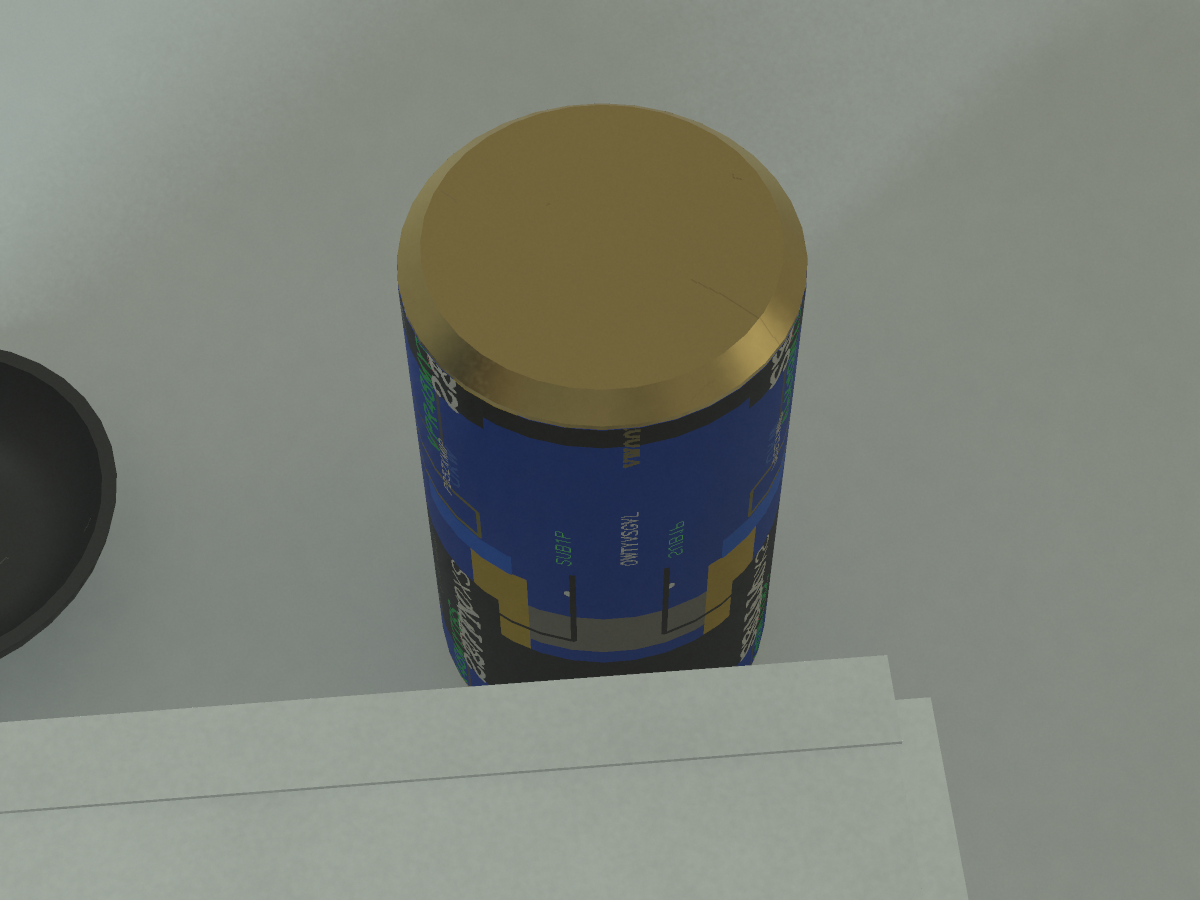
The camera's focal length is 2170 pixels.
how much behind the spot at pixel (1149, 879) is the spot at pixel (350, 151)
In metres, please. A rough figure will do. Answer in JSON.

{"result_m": 0.10}

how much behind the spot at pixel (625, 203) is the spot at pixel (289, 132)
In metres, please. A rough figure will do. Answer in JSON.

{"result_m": 0.17}

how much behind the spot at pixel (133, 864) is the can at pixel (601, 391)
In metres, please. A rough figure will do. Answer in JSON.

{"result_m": 0.13}

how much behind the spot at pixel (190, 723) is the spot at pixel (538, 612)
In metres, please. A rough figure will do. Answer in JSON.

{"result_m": 0.18}

